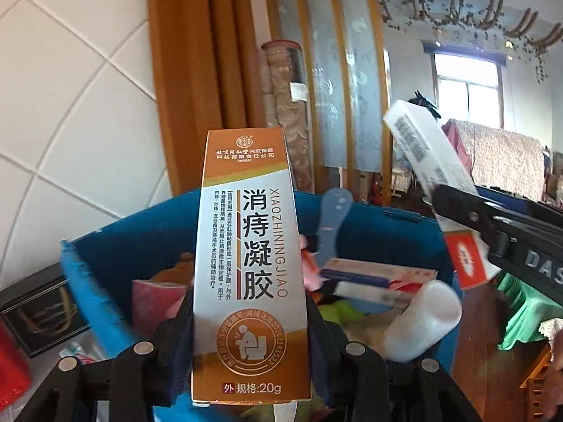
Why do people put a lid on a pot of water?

A lid traps heat, so the water boils sooner.

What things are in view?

Medicine boxes, a blue bin, a white bottle, a window, black gripper parts

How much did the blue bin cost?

Can't tell from the photo

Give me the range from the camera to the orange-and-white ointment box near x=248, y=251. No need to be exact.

112 mm

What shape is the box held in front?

It is a tall, narrow rectangular box.

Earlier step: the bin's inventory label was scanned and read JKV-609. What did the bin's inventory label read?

The bin's inventory label read JKV-609.

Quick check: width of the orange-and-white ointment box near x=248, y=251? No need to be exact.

45 mm

